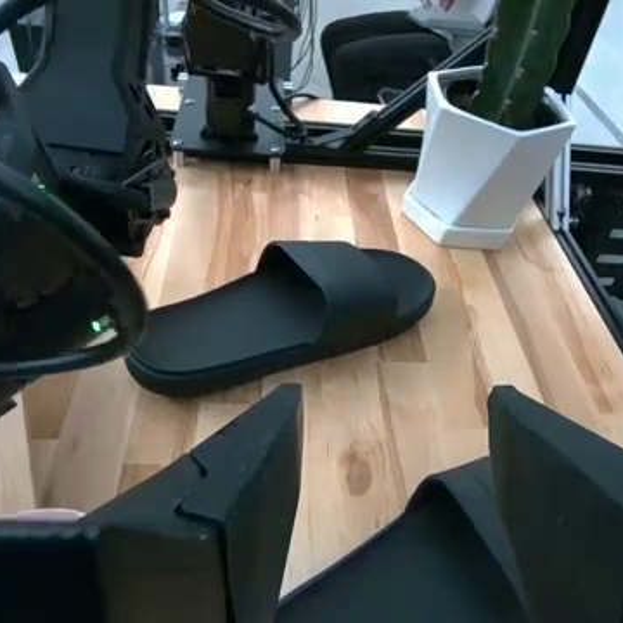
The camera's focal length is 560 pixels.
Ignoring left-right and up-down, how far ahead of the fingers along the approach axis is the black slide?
0.316 meters
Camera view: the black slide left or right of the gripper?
Left
